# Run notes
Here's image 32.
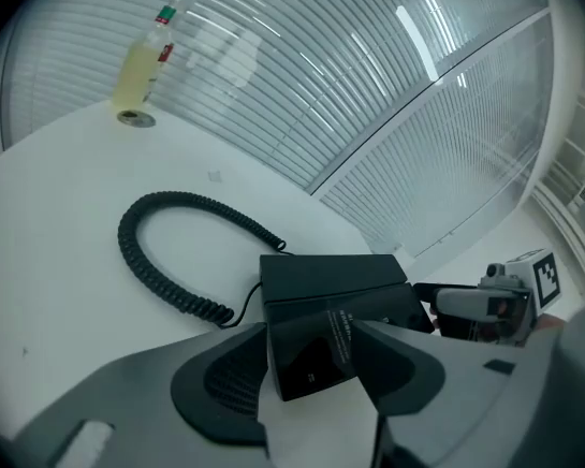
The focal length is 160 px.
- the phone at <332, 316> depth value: 4.9 in.
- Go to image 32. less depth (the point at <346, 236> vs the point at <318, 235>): The point at <318, 235>.
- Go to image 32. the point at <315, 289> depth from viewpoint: 5.2 in.
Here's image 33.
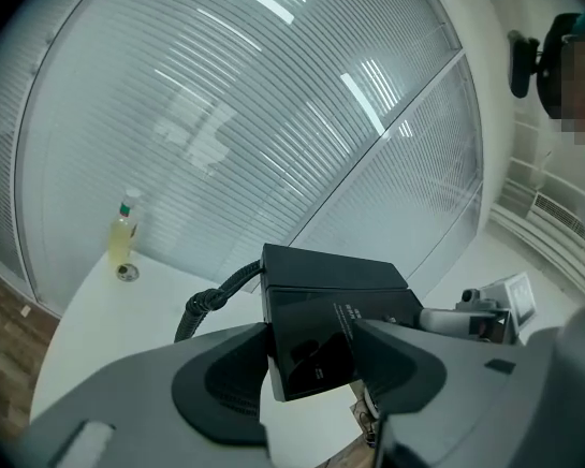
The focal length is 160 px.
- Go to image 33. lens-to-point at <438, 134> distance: 21.0 in.
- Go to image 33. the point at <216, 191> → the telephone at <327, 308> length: 18.2 in.
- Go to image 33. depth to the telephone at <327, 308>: 3.8 in.
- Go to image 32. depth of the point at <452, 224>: 32.7 in.
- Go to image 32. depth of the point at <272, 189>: 12.8 in.
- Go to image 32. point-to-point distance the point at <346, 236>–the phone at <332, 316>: 14.3 in.
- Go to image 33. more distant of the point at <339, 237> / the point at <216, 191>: The point at <339, 237>.
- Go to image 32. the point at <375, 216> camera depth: 25.6 in.
